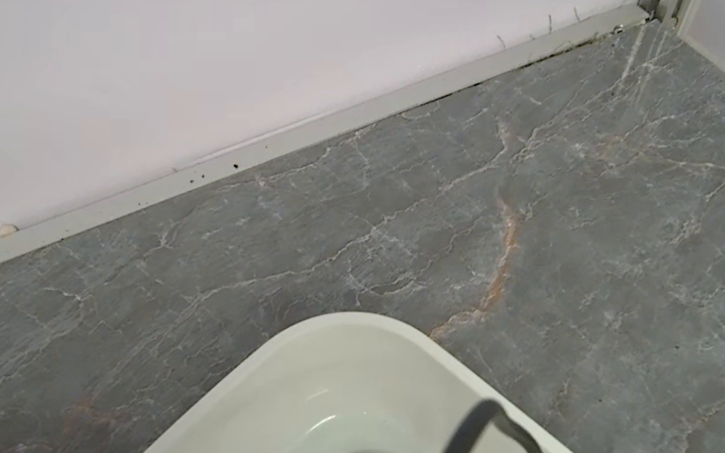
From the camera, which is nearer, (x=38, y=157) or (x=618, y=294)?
(x=618, y=294)

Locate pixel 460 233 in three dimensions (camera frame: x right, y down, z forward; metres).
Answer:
(0.060, 0.004, 0.362)

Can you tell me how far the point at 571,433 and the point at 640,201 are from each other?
0.156 metres

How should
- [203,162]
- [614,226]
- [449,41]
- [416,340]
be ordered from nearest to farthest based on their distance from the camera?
[416,340] < [614,226] < [203,162] < [449,41]

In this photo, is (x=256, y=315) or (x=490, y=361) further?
(x=256, y=315)

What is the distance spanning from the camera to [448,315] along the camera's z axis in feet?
1.075

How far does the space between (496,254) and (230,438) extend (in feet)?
0.591

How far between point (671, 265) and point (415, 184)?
0.156 m

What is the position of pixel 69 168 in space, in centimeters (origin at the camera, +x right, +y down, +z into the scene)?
(-18.1, -3.3, 38.9)

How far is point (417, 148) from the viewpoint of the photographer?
40.5cm

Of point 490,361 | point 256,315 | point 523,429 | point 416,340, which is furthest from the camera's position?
point 256,315

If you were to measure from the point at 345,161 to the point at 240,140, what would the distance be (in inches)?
3.37

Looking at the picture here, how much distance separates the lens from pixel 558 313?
0.327 meters

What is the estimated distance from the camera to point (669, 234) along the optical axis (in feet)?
1.175

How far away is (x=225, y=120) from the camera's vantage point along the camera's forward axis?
0.421 meters

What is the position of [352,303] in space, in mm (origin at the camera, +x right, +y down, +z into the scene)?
(-5, 40, 333)

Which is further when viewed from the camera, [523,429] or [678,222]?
[678,222]

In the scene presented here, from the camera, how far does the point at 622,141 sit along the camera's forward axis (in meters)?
0.406

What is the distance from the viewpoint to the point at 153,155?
1.348ft

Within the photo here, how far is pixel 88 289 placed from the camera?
345 mm

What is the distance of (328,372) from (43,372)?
15.6 cm

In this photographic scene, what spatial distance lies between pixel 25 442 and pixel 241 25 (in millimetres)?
245

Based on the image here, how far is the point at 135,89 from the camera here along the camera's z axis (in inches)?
14.86
